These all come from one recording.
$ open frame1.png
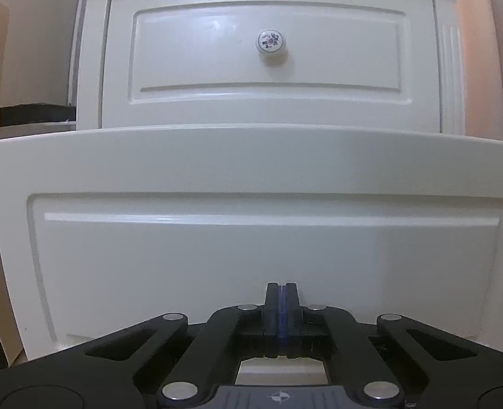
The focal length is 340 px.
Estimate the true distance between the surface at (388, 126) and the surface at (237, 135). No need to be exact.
distance from the surface at (388, 126) to the surface at (237, 135) is roughly 26 centimeters

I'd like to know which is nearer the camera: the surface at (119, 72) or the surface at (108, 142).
In the comparison between the surface at (119, 72) and the surface at (108, 142), the closer to the camera is the surface at (108, 142).

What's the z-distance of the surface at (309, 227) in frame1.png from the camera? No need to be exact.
The range from the camera to the surface at (309, 227) in frame1.png is 17 centimeters.

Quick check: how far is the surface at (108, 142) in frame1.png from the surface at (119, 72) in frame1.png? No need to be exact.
The Euclidean distance from the surface at (108, 142) in frame1.png to the surface at (119, 72) in frame1.png measures 25 centimeters.

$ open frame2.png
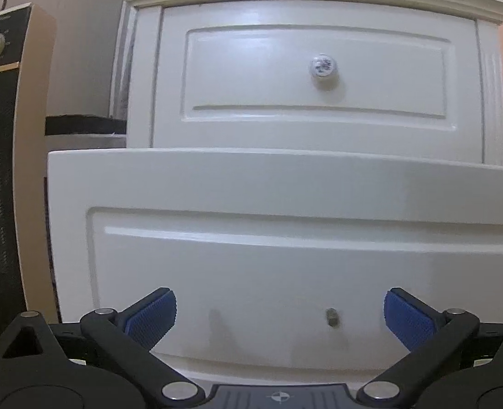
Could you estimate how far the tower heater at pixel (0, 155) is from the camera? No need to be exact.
Looking through the camera, the tower heater at pixel (0, 155) is about 36 centimeters away.

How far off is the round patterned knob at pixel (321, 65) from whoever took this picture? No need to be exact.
The distance between the lens and the round patterned knob at pixel (321, 65) is 34 centimeters.

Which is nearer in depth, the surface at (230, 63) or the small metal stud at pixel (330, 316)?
Out of the surface at (230, 63) and the small metal stud at pixel (330, 316), closest to the camera is the small metal stud at pixel (330, 316).

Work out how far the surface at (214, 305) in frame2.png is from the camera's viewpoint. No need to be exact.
From where the picture was taken, the surface at (214, 305) in frame2.png is about 21 centimeters away.

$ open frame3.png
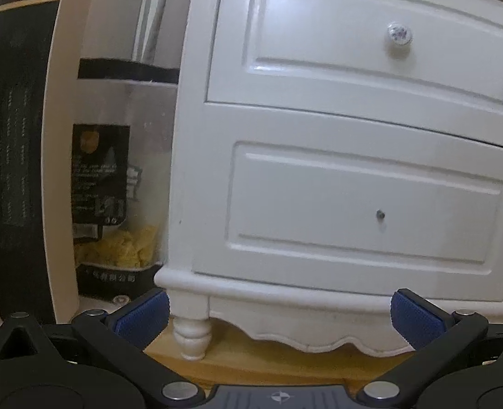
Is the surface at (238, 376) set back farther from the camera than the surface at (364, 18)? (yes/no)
yes

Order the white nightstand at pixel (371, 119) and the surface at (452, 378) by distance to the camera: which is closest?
Of the two, the white nightstand at pixel (371, 119) and the surface at (452, 378), the one nearest the camera is the surface at (452, 378).

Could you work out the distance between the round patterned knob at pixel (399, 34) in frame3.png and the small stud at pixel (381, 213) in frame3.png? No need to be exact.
The vector from the round patterned knob at pixel (399, 34) in frame3.png to the small stud at pixel (381, 213) in frame3.png has a length of 20 centimeters.

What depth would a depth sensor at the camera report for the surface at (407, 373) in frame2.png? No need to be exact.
The surface at (407, 373) in frame2.png has a depth from the camera of 6 centimeters.

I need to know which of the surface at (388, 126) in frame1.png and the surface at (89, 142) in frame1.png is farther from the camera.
Ranking the surface at (388, 126) in frame1.png and the surface at (89, 142) in frame1.png by depth, the farther comes out as the surface at (388, 126) in frame1.png.

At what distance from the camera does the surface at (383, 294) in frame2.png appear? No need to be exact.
The distance from the camera to the surface at (383, 294) in frame2.png comes out to 19 centimeters.

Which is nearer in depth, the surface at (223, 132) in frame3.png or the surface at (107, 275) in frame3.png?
Of the surface at (223, 132) in frame3.png and the surface at (107, 275) in frame3.png, the one in front from the camera's view is the surface at (223, 132) in frame3.png.

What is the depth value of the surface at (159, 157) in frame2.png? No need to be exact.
Measured from the camera, the surface at (159, 157) in frame2.png is 19 centimeters away.

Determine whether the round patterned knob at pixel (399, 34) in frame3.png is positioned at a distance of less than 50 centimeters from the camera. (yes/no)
yes

